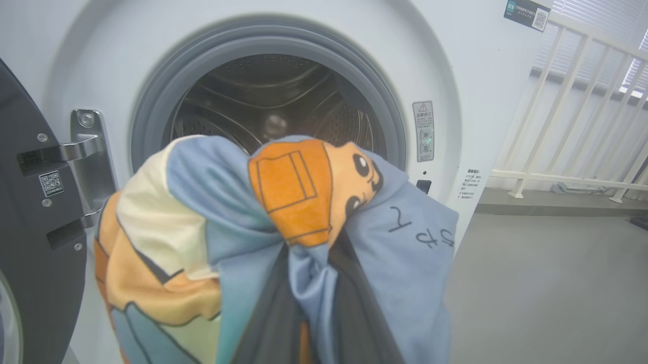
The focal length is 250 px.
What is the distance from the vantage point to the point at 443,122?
314 millimetres

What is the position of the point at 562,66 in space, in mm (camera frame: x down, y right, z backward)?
(-492, 1071, -1048)

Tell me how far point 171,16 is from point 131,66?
6.1 cm

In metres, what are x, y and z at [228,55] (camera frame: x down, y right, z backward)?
(-0.117, -0.093, -0.235)

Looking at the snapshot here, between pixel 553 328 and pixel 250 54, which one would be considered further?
pixel 553 328

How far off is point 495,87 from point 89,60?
0.430m

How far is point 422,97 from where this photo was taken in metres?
0.295

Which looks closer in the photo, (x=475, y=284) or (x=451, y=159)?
(x=451, y=159)

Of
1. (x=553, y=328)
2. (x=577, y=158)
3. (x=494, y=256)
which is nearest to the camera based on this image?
(x=553, y=328)

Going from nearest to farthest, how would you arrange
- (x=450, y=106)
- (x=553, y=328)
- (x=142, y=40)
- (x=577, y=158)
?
(x=142, y=40), (x=450, y=106), (x=553, y=328), (x=577, y=158)

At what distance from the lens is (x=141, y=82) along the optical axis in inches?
9.04

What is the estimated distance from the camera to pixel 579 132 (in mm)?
1219

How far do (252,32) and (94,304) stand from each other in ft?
1.279

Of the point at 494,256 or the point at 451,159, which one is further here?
the point at 494,256

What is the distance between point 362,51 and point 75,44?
0.263 m

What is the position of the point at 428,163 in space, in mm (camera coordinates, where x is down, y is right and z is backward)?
(-17, 144, -338)

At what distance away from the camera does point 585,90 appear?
110.9cm

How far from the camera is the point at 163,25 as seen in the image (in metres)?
0.214

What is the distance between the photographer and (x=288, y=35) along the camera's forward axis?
239 mm

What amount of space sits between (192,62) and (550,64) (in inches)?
56.68

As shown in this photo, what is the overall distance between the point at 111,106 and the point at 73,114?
0.034m

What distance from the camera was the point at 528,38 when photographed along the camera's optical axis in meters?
0.277

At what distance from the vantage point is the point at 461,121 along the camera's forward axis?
11.90 inches
